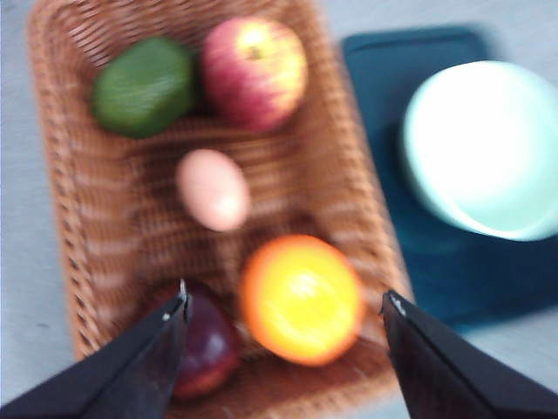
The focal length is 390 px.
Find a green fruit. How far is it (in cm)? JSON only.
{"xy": [144, 89], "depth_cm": 25.8}
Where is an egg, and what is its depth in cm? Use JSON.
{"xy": [214, 191], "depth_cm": 26.5}
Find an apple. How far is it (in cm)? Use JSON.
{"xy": [255, 70], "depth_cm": 25.6}
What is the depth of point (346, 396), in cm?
24.0
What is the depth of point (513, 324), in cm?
34.0
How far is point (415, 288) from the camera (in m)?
0.327
